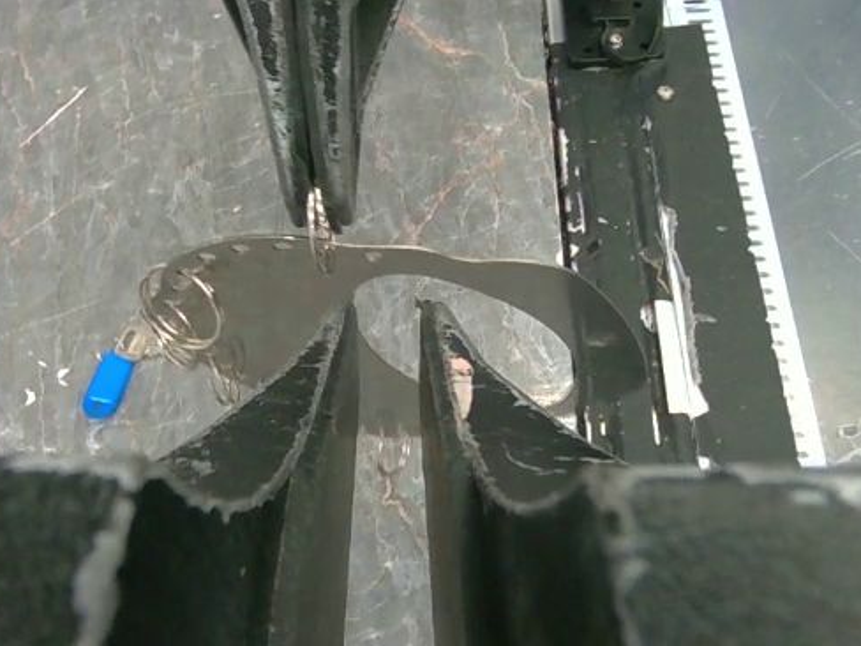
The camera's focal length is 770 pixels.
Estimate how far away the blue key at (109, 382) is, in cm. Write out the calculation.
Actual size ≈ 4.2 cm
Edges: (93, 419), (121, 356)
Apparent size = √((121 - 93)² + (419 - 356)²) = 69 px
Depth = focal length · actual size / apparent size = 770 · 4.2 / 69 = 46.9 cm
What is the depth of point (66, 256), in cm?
54.3
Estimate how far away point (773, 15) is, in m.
0.560
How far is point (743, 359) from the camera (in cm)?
44.4
